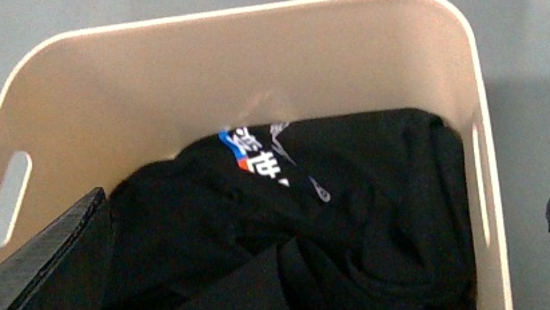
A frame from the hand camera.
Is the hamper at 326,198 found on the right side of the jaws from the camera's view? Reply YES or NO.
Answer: YES
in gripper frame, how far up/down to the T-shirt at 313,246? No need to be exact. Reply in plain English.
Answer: The up/down move of the end effector in its own frame that lines it up with the T-shirt at 313,246 is 0.27 metres down.
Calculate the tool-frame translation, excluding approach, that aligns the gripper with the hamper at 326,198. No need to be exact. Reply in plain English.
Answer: The in-plane displacement from the gripper axis to the hamper at 326,198 amounts to 0.04 metres right and 0.26 metres down.
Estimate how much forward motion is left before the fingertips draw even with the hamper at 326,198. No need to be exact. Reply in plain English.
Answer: Counting only the direction the gripper points, the hamper at 326,198 is ahead of the jaw tips by 0.28 metres.
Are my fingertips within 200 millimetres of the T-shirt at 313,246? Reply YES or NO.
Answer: NO
